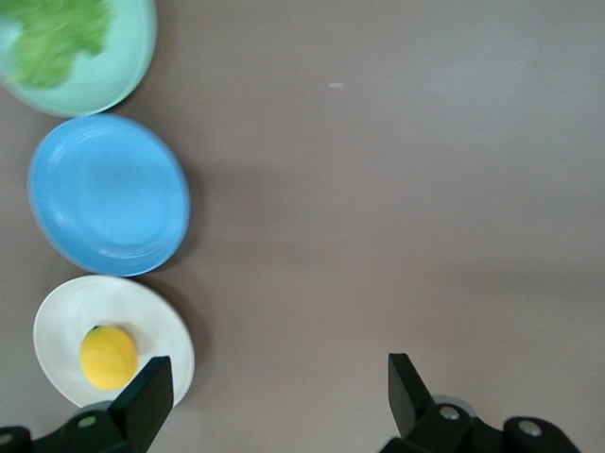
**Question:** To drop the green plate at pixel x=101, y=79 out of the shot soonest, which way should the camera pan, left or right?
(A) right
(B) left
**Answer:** (A) right

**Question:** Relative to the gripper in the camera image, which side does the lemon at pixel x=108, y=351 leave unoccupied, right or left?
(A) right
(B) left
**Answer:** (A) right

